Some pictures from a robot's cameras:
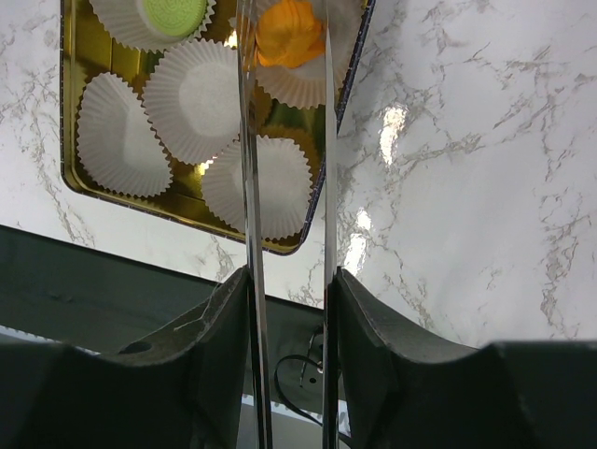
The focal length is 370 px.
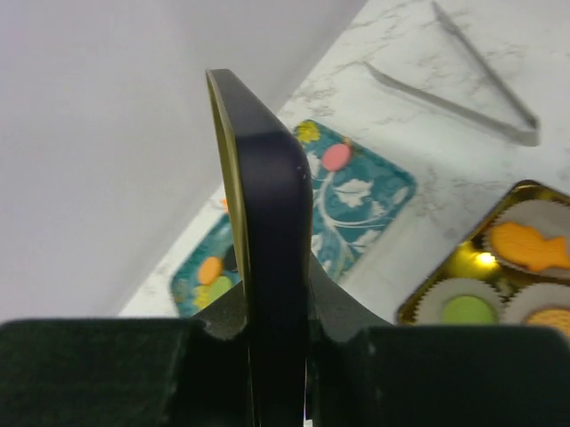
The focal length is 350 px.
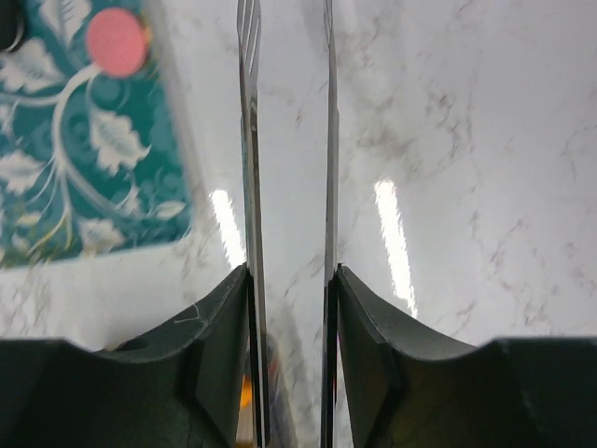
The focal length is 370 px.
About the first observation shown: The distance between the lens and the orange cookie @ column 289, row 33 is 7 inches.
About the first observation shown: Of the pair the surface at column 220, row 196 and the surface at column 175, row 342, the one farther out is the surface at column 220, row 196.
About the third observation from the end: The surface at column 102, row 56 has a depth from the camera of 10 inches.
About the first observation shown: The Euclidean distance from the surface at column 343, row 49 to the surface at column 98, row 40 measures 6 inches.
